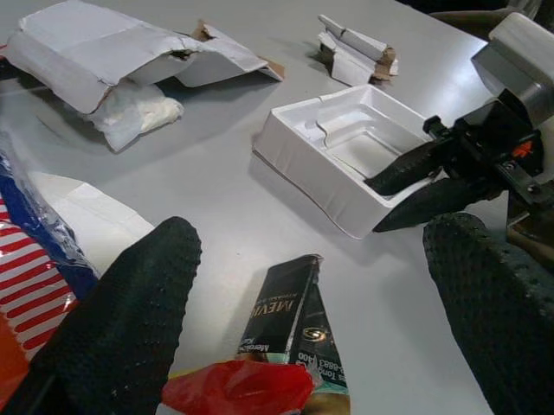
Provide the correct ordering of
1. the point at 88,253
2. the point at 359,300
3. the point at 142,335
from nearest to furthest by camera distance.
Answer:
the point at 142,335 < the point at 88,253 < the point at 359,300

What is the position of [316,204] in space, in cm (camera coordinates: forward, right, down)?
(22.1, 2.1, -0.1)

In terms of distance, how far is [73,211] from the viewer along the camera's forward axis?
0.139 m

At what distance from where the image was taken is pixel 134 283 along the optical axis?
0.067 metres

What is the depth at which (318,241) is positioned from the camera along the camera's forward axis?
0.655ft

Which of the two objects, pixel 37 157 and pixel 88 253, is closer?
pixel 88 253

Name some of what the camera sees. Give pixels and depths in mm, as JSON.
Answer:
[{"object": "wrapper", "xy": [290, 332], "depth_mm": 125}]

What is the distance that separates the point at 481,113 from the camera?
21.5 centimetres

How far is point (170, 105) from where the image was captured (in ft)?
0.757

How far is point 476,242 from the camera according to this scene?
0.254ft

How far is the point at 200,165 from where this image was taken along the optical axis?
216 millimetres

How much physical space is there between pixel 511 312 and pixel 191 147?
0.198 m

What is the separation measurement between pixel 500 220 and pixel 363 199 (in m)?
0.126

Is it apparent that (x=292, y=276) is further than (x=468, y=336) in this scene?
Yes

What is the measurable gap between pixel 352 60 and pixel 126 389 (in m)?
0.377

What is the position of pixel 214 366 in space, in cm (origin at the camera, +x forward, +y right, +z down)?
(11.1, -2.2, 5.1)

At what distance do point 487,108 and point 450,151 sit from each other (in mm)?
32

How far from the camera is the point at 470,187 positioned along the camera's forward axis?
0.704 ft
